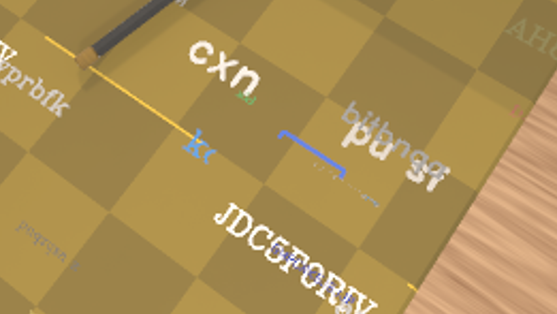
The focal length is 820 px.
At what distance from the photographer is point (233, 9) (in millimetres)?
370

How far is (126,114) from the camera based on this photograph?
358 mm

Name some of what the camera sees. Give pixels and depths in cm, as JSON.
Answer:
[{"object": "pencil", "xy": [156, 5], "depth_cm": 36.5}]

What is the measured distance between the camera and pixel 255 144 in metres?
0.350

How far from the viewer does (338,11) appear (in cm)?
36.6

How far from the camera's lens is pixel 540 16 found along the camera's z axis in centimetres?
36.0

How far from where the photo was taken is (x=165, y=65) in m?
0.364
